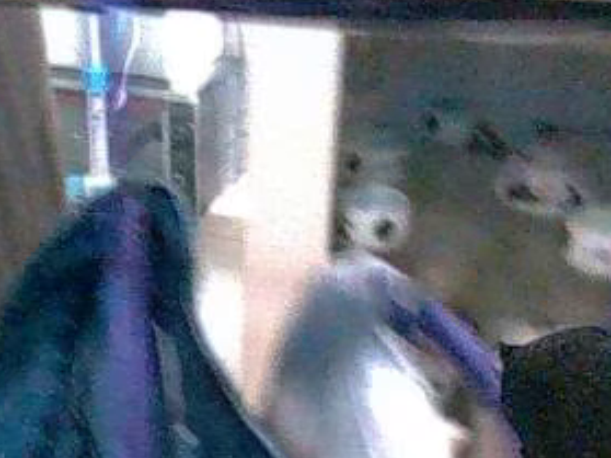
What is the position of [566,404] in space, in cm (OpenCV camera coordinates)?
(2.7, 1.9, 9.7)

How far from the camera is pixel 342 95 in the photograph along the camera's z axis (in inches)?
22.44

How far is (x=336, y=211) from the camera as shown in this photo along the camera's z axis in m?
0.628

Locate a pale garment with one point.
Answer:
(382,448)

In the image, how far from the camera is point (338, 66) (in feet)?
1.826

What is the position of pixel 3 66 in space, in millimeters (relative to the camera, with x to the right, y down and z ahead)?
(-311, -169, 896)

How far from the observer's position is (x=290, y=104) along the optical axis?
1.867ft

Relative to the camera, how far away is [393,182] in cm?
68.2

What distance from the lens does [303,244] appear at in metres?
0.610

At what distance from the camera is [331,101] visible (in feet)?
1.866

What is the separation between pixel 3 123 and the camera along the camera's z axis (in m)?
0.916
